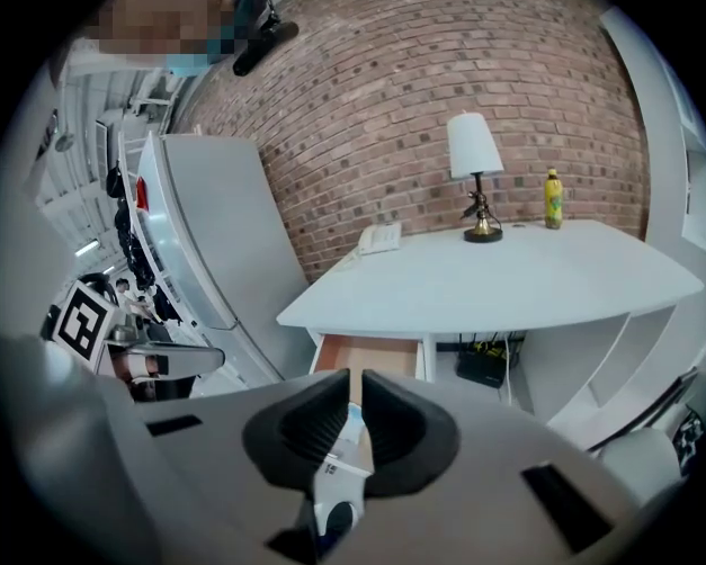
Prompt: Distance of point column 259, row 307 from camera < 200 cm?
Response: yes

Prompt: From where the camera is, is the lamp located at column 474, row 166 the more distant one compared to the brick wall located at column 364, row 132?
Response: no

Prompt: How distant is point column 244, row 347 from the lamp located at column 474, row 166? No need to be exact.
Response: 101 cm

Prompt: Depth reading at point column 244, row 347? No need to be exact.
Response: 62 cm

